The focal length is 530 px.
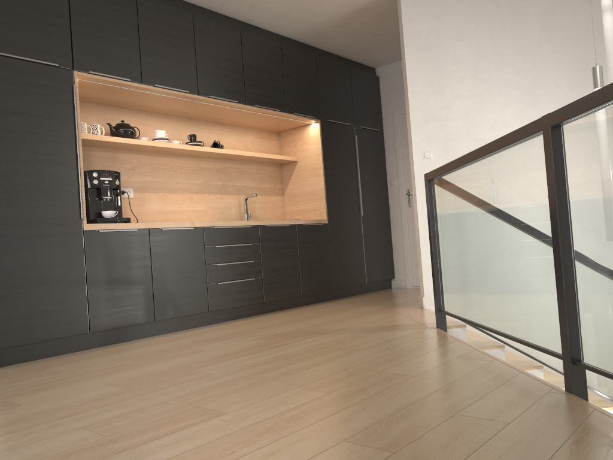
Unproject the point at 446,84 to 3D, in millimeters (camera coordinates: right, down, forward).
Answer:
(1175, -1225, 4461)

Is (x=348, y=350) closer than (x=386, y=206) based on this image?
Yes

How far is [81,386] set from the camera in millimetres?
2553

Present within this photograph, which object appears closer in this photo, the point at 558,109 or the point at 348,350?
the point at 558,109

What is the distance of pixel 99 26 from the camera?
3.78m

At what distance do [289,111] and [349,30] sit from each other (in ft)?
3.35

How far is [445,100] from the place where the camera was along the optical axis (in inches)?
175

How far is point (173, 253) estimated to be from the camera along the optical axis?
161 inches

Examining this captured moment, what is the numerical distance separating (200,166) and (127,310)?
1.79 m

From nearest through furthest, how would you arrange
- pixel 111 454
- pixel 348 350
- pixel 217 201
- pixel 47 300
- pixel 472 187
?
1. pixel 111 454
2. pixel 472 187
3. pixel 348 350
4. pixel 47 300
5. pixel 217 201

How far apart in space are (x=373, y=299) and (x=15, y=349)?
322 cm

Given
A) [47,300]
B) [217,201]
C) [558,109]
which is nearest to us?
[558,109]

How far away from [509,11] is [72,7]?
3461 mm

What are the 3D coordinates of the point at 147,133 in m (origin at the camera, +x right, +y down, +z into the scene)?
(-1.40, -0.85, 4.69)

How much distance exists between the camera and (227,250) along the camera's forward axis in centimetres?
451

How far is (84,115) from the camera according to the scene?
4.26 metres

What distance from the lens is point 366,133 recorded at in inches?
244

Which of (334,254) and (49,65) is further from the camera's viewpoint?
(334,254)

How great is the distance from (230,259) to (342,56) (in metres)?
2.89

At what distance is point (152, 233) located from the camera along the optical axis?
3973mm

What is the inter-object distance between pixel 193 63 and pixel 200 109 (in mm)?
469

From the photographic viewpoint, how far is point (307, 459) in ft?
4.86

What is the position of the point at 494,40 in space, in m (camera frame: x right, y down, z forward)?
(1.60, -1.61, 4.50)
